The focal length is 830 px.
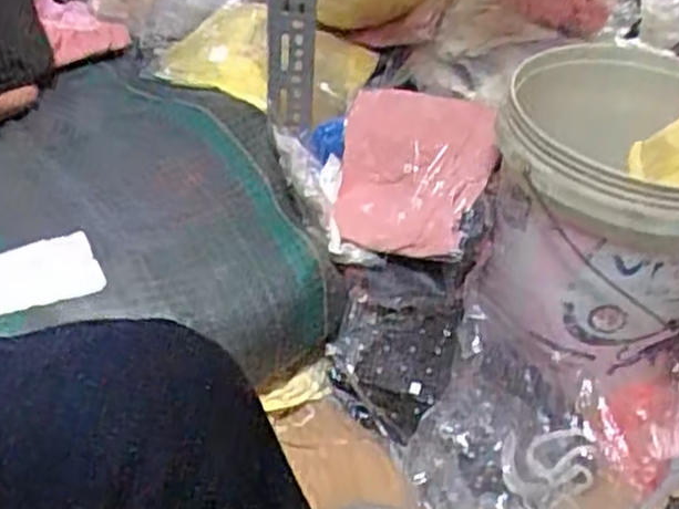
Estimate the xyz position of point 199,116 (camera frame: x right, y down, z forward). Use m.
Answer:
(-0.179, -0.177, 1.079)

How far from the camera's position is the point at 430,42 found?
1.211 m

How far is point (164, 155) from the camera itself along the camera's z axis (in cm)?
107.4

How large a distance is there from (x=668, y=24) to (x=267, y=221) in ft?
4.848

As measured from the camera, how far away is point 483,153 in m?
1.001

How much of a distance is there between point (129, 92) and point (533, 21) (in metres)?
0.579

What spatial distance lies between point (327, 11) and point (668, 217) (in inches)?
25.37

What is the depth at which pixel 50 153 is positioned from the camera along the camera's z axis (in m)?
1.099

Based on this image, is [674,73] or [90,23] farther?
[90,23]

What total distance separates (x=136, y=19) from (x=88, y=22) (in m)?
0.204

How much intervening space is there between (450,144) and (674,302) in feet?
1.097

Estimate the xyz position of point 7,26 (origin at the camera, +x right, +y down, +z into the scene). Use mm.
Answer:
(-446, -308, 1140)

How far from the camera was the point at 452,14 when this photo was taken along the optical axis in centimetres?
119.1

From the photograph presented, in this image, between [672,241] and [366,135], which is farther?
[366,135]

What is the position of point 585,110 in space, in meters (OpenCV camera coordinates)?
(0.283, -0.166, 0.950)

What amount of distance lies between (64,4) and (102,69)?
167mm

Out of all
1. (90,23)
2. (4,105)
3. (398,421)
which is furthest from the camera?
(90,23)

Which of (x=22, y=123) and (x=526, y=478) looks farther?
(x=22, y=123)

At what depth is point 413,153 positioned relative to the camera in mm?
1071

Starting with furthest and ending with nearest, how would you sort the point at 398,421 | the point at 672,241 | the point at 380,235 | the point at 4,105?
the point at 4,105
the point at 380,235
the point at 398,421
the point at 672,241

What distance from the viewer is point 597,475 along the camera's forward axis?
2.957 feet

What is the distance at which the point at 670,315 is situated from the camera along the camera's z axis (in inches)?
35.04

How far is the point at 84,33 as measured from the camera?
1.330 metres
